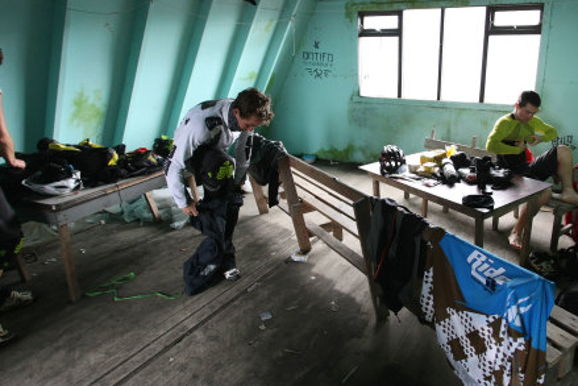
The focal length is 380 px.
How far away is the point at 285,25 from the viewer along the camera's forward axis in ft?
20.7

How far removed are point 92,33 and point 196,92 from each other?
1.81 meters

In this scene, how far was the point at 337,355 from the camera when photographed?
278 centimetres

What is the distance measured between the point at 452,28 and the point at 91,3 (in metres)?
5.09

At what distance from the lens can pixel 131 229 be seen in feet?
15.8

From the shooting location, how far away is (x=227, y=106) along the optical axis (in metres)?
3.03

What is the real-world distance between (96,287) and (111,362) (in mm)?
1049

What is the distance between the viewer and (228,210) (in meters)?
3.44

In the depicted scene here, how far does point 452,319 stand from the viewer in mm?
2007

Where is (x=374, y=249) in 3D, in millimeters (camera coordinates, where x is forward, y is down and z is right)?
(2475, 361, 562)

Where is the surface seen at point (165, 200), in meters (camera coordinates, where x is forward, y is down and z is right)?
(5.22, 0.09, -1.65)

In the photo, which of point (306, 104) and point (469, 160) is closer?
point (469, 160)

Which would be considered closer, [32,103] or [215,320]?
[215,320]

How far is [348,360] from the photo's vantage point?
2731 mm

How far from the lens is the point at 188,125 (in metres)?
2.95

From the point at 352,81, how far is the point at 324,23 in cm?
119

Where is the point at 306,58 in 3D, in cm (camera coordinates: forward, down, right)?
(721, -264, 34)

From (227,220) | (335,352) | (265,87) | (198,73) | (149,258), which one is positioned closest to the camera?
(335,352)

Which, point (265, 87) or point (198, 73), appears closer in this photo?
point (198, 73)

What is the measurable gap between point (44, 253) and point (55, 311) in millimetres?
1245

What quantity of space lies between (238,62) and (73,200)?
360 centimetres

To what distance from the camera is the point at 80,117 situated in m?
4.66

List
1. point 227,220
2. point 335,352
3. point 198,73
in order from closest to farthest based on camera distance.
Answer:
point 335,352 → point 227,220 → point 198,73
